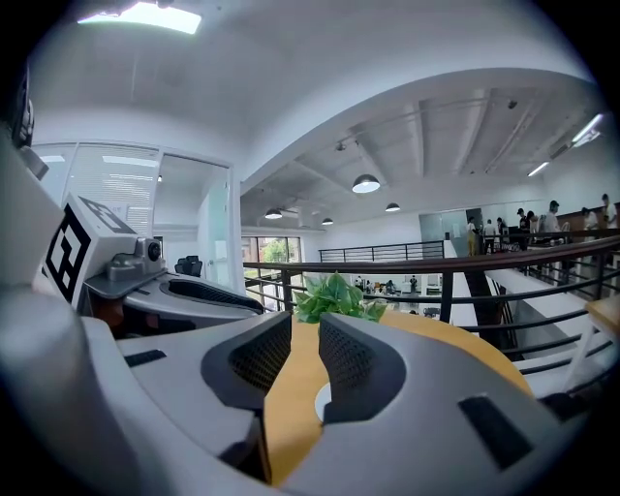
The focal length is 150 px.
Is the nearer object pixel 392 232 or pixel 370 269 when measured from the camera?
pixel 370 269

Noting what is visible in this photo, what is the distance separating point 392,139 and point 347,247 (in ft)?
14.987

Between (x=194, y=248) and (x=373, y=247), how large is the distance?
6.279 metres

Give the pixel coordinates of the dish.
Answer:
(322, 400)

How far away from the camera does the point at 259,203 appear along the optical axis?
16.223ft

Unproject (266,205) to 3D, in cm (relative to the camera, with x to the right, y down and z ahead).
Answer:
(-148.5, -139.3, 508.6)

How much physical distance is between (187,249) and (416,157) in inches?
283.26

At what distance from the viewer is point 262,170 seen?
1688 mm

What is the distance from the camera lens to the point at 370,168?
3957mm

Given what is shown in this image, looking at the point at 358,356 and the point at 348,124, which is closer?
the point at 358,356

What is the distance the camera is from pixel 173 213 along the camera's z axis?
2822mm

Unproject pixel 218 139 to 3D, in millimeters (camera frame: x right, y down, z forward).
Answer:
(-1265, -1478, 1614)

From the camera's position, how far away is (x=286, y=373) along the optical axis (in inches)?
13.59

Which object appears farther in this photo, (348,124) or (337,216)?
(337,216)

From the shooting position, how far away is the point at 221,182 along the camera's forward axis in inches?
76.06

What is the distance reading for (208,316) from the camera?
8.2cm

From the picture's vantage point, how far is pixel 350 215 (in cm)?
622.7

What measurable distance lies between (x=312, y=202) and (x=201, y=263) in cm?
435.8
